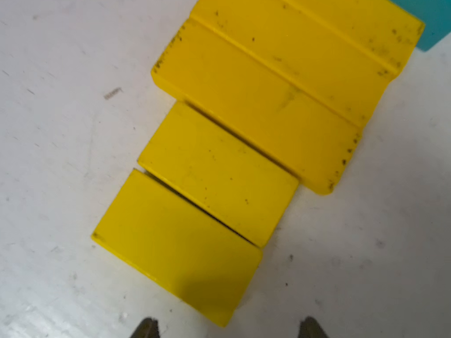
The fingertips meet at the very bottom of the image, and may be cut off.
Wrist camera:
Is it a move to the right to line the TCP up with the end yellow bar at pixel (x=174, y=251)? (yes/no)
No
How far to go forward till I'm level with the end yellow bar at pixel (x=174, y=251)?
~26 millimetres
